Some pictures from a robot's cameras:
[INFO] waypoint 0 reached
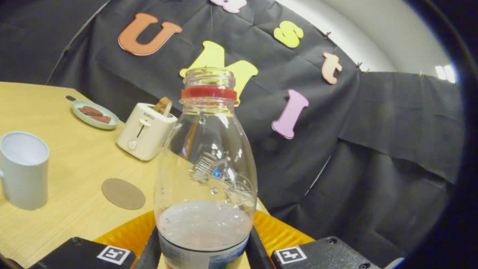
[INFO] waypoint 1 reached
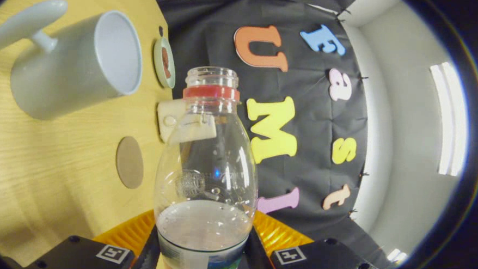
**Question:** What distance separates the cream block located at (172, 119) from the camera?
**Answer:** The camera is 0.420 metres from the cream block located at (172, 119).

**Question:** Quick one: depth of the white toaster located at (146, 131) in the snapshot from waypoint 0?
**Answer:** The camera is 0.431 metres from the white toaster located at (146, 131) in the snapshot from waypoint 0.

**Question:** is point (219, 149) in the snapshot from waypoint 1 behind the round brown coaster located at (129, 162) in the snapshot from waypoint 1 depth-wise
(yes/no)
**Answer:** No

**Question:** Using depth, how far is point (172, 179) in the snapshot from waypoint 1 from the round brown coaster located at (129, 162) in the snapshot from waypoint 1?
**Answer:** About 0.213 metres apart.

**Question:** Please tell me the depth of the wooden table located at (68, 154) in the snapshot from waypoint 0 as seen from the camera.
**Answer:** It's 0.226 metres away.

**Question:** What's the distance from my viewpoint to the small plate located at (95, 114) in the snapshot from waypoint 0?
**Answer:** About 0.468 metres.

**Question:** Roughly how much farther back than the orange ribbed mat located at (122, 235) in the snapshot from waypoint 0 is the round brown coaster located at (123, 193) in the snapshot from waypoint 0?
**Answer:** 0.182 metres.

